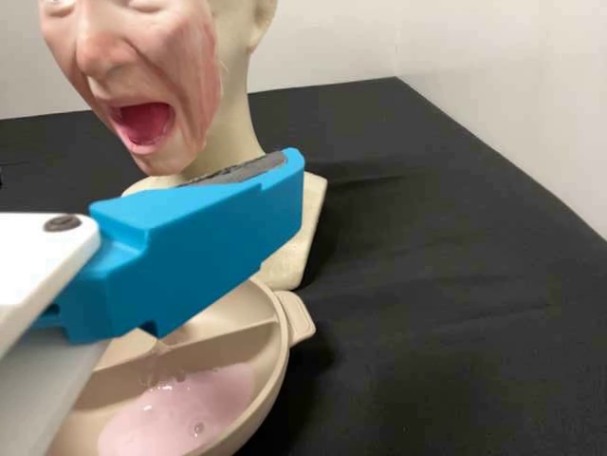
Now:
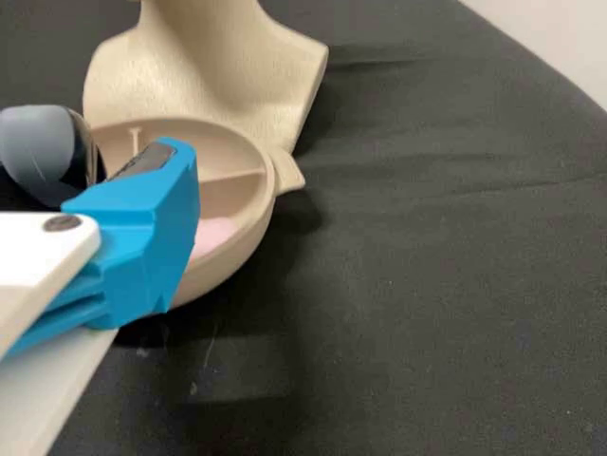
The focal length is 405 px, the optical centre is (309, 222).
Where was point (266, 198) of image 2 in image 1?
[282, 352]
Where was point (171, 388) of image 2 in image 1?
out of view
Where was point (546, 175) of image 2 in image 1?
[542, 297]
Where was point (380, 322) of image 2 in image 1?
out of view
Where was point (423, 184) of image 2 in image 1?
[426, 312]
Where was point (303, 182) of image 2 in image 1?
[313, 330]
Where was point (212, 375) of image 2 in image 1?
out of view
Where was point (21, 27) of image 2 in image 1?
[49, 159]
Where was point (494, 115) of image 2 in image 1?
[486, 231]
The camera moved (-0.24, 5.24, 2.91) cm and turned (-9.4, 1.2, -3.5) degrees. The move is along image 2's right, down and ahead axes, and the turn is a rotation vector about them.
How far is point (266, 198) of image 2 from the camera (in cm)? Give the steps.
Match in image 1: (282, 352)
Lens distortion: small
With the camera's turn undone = (282, 352) rotated by (9.4, -1.2, 3.5) degrees = (269, 280)
Shift in y = 280 − 198 = 82 px
Pixels from centre = 280 − 222 = 58 px
Depth = (focal length × move down − pixels from centre × move ahead) / shift = (405 × 5.24 − 58 × 2.91) / 82 = (2122.2 − 168.78) / 82 = 1953.42 / 82 = 23.8 cm
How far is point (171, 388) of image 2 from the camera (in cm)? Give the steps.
Match in image 1: out of view, so can't triangulate
Estimated depth ≈ 20.5 cm
